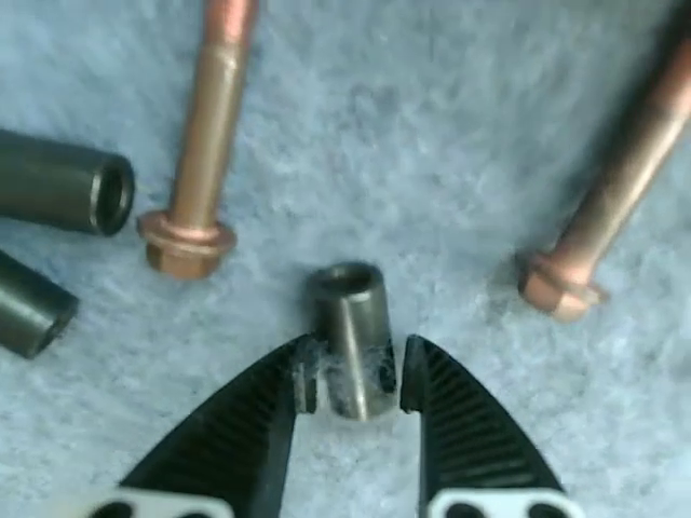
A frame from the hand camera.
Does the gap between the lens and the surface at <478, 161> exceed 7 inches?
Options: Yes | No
No
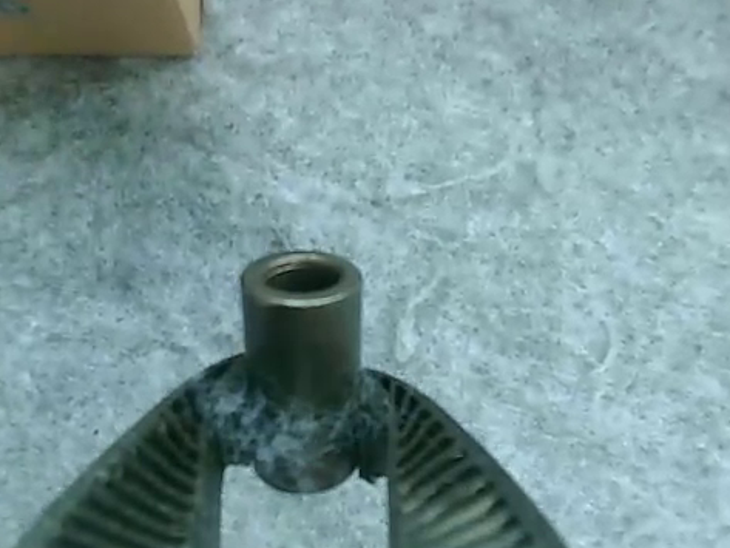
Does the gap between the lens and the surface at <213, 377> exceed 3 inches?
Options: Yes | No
Yes
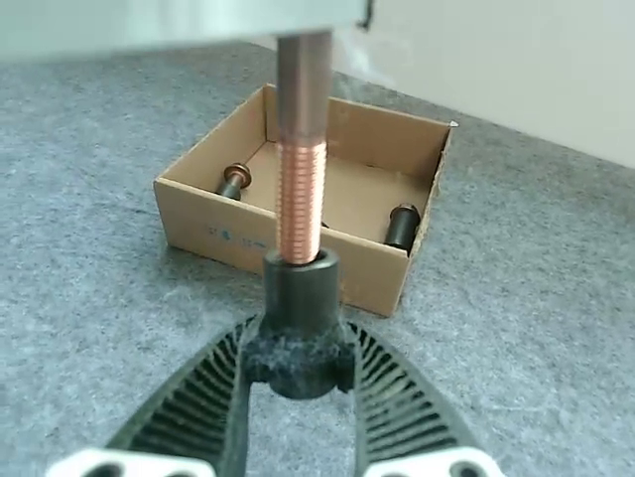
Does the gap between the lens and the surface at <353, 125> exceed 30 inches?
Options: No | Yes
No
